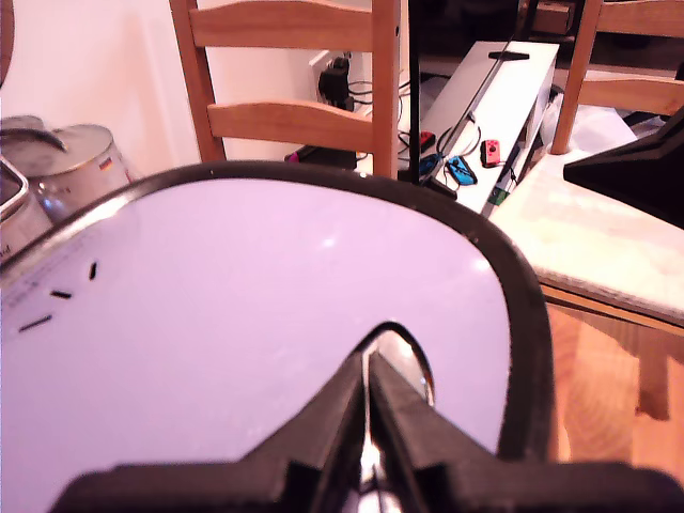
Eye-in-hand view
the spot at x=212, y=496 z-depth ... 0.054 metres
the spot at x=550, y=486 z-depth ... 0.053 metres
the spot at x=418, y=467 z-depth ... 0.075 metres
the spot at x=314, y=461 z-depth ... 0.079 metres
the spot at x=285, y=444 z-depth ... 0.085 metres
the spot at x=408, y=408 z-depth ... 0.097 metres
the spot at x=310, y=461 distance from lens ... 0.079 metres
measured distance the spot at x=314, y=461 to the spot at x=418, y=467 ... 0.017 metres
